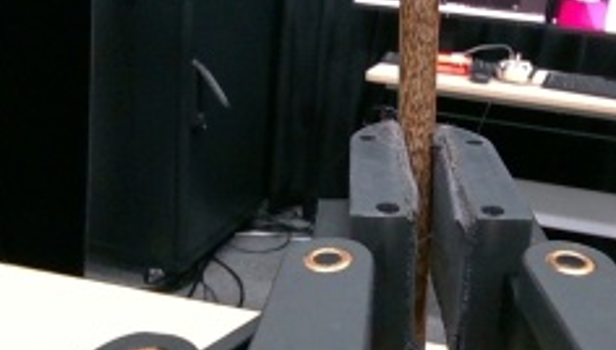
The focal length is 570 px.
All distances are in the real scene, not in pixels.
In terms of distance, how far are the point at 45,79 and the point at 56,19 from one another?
0.152 m

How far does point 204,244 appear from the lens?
6.162ft

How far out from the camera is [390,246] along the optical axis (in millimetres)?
78

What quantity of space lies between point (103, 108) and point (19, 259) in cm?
46.2

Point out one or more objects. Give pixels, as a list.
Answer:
- dark wooden chopstick [418,37]

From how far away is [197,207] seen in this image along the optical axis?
69.80 inches

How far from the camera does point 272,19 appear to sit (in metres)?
2.011

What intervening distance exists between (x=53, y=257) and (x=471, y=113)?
1.332m

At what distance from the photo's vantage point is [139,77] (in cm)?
158.4

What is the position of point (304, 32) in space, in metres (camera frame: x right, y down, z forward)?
(-0.009, -0.523, 2.083)

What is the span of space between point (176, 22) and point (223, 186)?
1.965 feet

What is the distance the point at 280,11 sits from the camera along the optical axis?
207.3 centimetres

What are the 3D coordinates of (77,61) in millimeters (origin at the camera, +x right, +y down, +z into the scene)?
(-541, -270, 1397)

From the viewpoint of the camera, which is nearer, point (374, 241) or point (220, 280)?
point (374, 241)

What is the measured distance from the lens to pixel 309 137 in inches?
86.61

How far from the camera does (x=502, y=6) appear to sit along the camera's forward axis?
1.649 meters

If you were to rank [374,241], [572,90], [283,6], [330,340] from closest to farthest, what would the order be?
[330,340], [374,241], [572,90], [283,6]

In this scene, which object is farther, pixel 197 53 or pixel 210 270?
pixel 210 270
